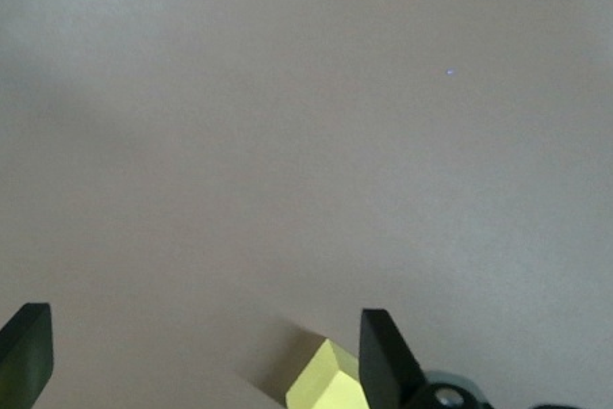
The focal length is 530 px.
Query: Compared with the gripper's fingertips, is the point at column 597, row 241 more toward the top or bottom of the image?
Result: Top
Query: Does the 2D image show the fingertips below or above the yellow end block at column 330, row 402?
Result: Above
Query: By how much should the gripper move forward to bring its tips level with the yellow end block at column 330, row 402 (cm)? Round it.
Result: 19 cm
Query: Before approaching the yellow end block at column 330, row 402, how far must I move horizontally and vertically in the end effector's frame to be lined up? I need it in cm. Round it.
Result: Right 7 cm, down 14 cm
